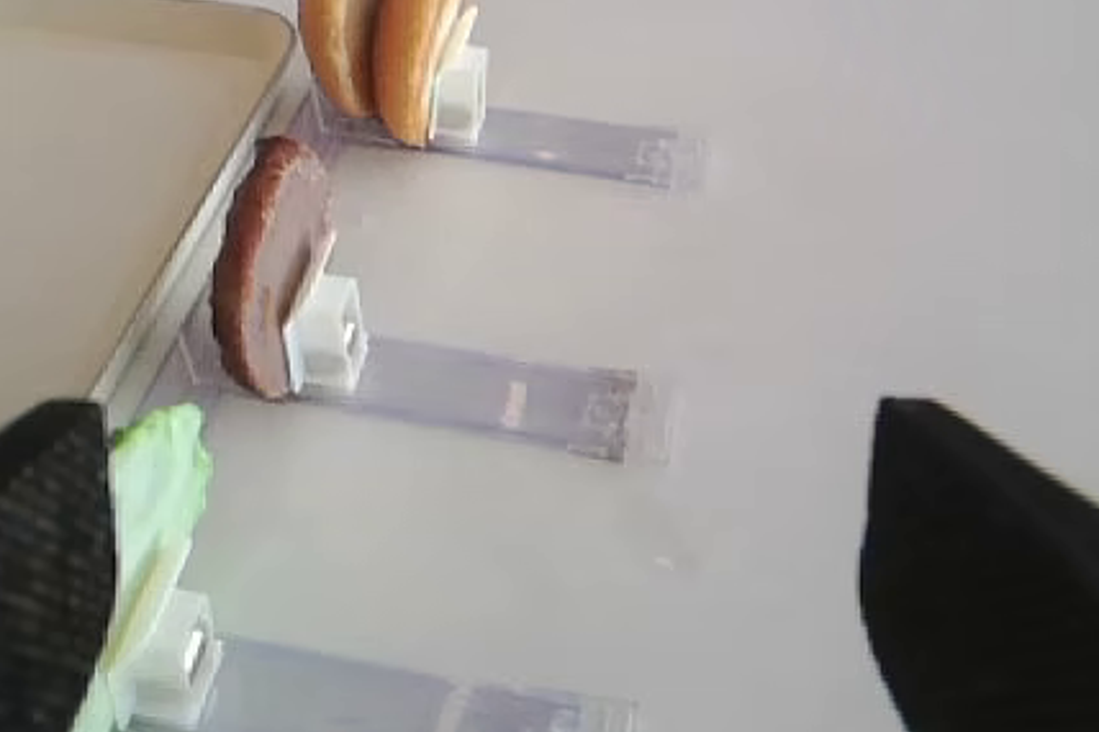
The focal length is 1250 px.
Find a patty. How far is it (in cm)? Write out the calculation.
Position in the image: (273, 270)
Endpoints: (240, 382), (302, 141)
Apparent span = sqrt((302 - 240)**2 + (382 - 141)**2) = 249 px
Actual span ~ 8.3 cm
Distance from the camera = focal length * actual span / apparent span = 1250 * 8.3 / 249 = 41.7 cm
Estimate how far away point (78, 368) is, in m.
0.47
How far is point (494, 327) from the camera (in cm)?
48.4
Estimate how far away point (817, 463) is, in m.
0.44
